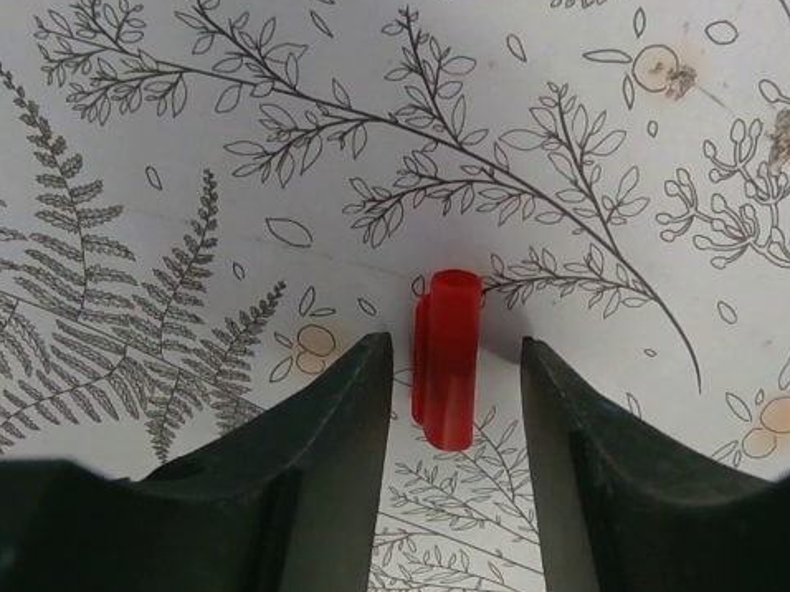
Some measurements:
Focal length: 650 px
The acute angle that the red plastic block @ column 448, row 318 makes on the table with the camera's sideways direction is 89°.
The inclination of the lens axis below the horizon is 64°.
